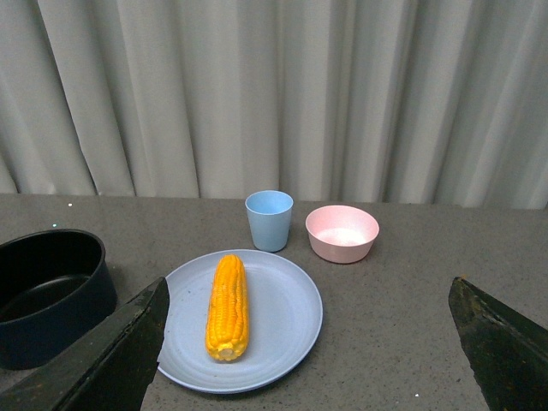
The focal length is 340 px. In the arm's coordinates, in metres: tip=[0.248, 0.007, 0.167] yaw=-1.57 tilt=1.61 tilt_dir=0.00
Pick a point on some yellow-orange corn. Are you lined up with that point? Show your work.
Yellow-orange corn: pixel (227, 306)
Spot straight below the gripper: below the picture
Offset right in the picture ≈ -0.070 m
Offset up in the picture ≈ 0.224 m
Picture right, in the arm's axes = (cos(yaw), sin(yaw)) = (cos(-1.57), sin(-1.57)) = (0.001, -1.000)
Picture up, in the arm's axes = (-sin(yaw), cos(yaw)) = (1.000, 0.001)
Move = offset right · picture right + offset up · picture up = -0.070 · (0.001, -1.000) + 0.224 · (1.000, 0.001) = (0.224, 0.070) m
Target = tip + move = (0.248, 0.007) + (0.224, 0.070) = (0.472, 0.077) m
Distance to move = √(0.224² + 0.070²) = 0.235 m
Lined up (within 0.02 m)? 0.235 ≥ 0.02, so no
